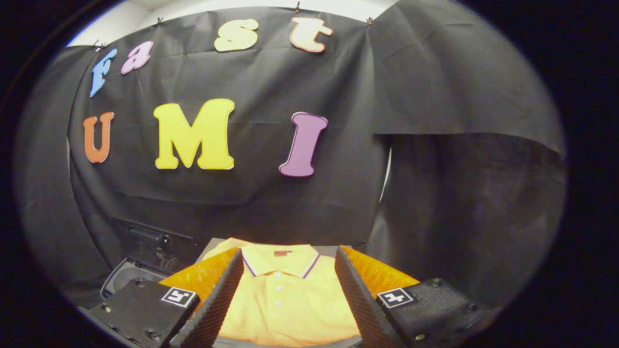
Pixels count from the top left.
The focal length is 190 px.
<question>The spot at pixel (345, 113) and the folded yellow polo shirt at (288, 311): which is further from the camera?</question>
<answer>The spot at pixel (345, 113)</answer>
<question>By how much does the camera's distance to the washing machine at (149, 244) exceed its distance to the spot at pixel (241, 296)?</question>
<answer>Approx. 14.4 centimeters</answer>
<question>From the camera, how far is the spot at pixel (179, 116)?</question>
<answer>Approx. 56.3 centimeters</answer>
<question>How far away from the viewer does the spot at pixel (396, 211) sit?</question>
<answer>Approx. 64.7 centimeters</answer>
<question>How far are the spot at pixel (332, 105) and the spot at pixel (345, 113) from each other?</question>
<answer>Approx. 5.9 centimeters</answer>
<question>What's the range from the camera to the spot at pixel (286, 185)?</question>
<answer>Approx. 73.4 centimeters</answer>
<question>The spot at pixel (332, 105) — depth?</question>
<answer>Approx. 69.2 centimeters</answer>
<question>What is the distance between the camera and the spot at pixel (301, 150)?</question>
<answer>Approx. 70.9 centimeters</answer>
